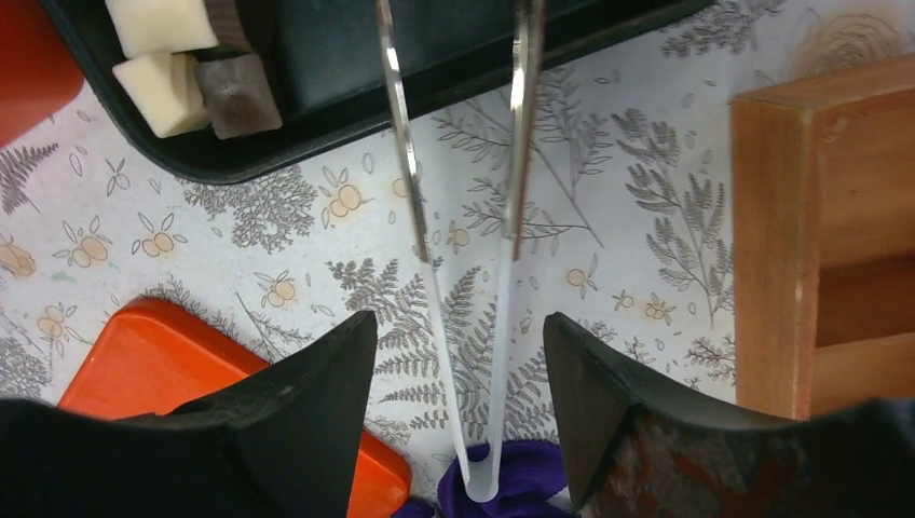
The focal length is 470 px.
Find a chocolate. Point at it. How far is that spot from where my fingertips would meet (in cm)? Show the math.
Where the fingertips would meet: at (459, 321), depth ≈ 14.9 cm
Chocolate: at (233, 81), depth ≈ 17.1 cm
Ahead = object depth − fingertip depth = 17.1 − 14.9 = 2.2 cm
Right of the fingertips ≈ -8.3 cm
Down from the fingertips ≈ -8.6 cm
Straight-line distance = √(ahead² + right² + down²) = √(2.2² + (-8.3)² + (-8.6)²) = 12.2 cm
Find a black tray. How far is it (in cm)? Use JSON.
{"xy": [452, 31], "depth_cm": 17.6}
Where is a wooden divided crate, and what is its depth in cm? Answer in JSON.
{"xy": [821, 128], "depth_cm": 13.7}
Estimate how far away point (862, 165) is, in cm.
18.3
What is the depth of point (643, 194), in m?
0.197
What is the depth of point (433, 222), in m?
0.208
